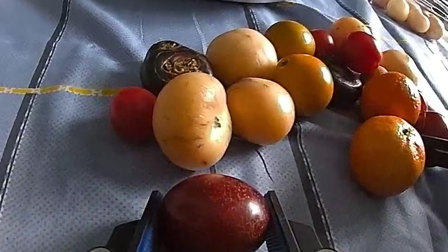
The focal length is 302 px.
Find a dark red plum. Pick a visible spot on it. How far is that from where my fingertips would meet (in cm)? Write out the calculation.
Where the fingertips would meet: pixel (214, 200), depth: about 13.1 cm
Dark red plum: pixel (215, 222), depth: about 9.4 cm
Ahead = object depth - fingertip depth = 9.4 - 13.1 = -3.7 cm
Right of the fingertips: about 0.1 cm
Down from the fingertips: about -0.2 cm
Straight-line distance = sqrt(ahead^2 + right^2 + down^2) = sqrt((-3.7)^2 + 0.1^2 + (-0.2)^2) = 3.7 cm
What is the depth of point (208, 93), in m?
0.13
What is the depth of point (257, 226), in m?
0.10
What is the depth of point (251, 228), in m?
0.10
